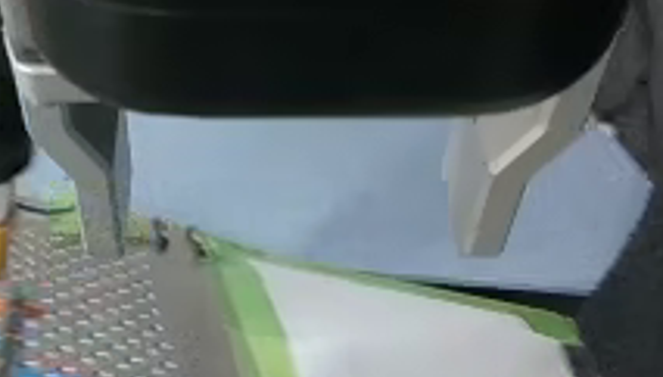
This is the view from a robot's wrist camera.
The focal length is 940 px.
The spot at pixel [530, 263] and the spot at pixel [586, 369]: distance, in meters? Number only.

0.11

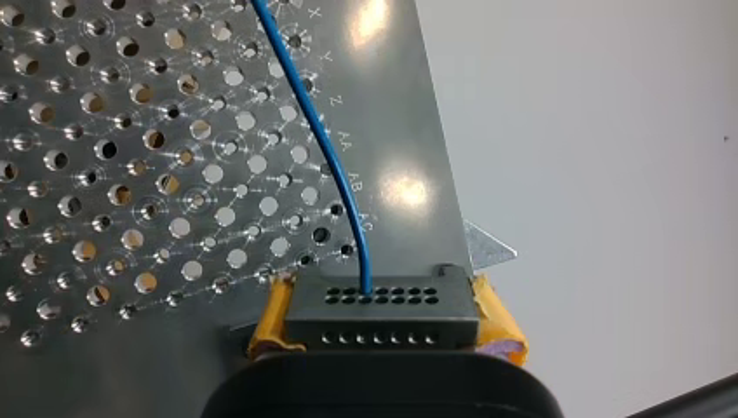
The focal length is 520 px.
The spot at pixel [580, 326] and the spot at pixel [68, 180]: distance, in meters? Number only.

0.29

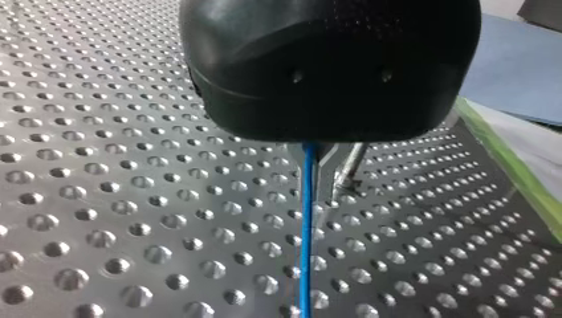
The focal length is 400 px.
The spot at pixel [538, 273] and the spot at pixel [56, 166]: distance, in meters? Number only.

0.25

